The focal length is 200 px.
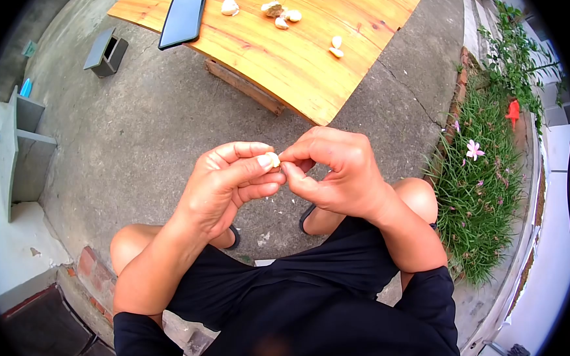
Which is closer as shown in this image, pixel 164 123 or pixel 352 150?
pixel 352 150

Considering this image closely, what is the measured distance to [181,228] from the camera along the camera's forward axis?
0.655 ft

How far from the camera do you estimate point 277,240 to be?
30.71 inches

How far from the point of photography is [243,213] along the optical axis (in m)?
0.768

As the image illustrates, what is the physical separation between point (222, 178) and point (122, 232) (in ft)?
0.882

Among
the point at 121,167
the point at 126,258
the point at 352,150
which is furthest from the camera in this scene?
the point at 121,167

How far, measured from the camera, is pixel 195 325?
713mm

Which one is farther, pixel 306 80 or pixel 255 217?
pixel 255 217

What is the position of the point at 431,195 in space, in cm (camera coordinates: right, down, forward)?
(30.4, 3.2, 33.3)

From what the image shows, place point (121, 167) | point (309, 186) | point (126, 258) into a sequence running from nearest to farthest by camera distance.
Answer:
point (309, 186)
point (126, 258)
point (121, 167)

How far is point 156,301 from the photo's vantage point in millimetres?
208

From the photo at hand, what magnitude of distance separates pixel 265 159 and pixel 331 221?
0.447 meters

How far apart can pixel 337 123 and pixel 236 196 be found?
2.233 feet

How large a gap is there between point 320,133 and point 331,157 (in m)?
0.038

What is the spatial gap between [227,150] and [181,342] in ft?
3.661

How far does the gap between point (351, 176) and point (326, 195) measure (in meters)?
0.037

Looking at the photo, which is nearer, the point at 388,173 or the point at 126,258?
the point at 126,258

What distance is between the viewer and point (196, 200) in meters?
0.195

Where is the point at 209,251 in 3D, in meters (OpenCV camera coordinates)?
(-0.170, 0.165, 0.410)

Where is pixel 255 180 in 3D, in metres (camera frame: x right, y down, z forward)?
(-0.038, 0.003, 0.257)

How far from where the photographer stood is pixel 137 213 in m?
0.700

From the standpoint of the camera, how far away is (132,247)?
0.263 m

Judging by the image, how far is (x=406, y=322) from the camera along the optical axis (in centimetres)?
17.9
